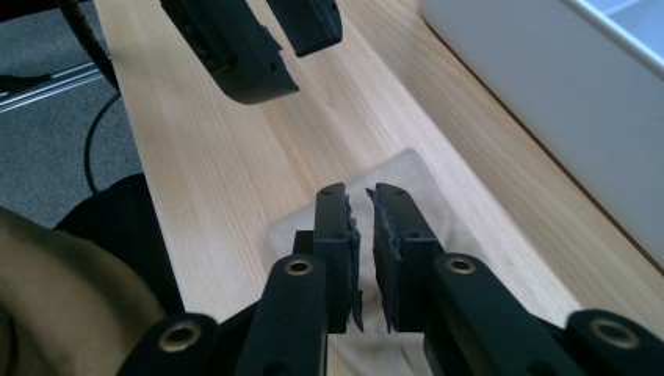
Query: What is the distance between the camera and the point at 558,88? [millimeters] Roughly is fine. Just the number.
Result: 169
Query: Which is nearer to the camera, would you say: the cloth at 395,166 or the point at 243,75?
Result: point at 243,75
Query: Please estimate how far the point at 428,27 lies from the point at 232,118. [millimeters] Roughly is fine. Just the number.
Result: 157
